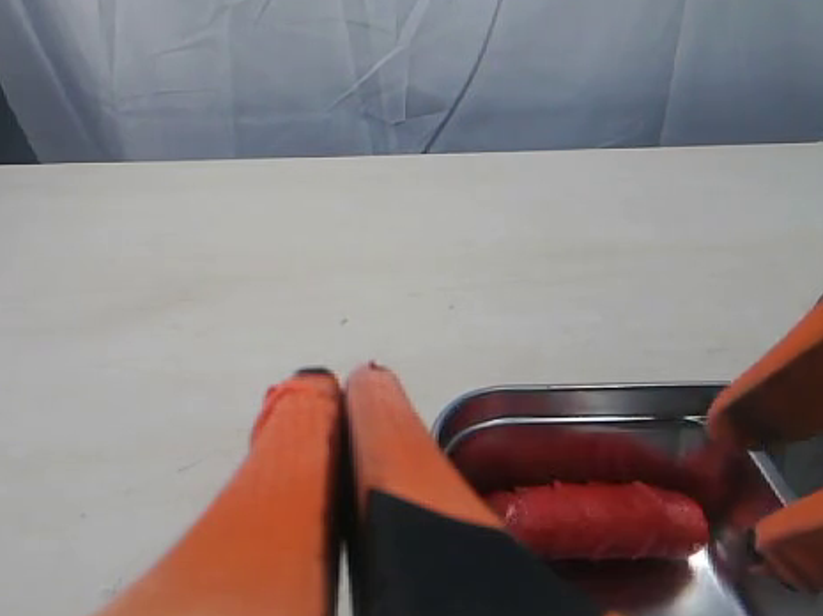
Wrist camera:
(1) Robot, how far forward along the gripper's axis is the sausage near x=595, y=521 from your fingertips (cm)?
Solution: 16.3 centimetres more.
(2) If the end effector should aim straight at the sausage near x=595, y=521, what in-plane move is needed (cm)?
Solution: Translate 9.6 centimetres to the right and 15.3 centimetres down.
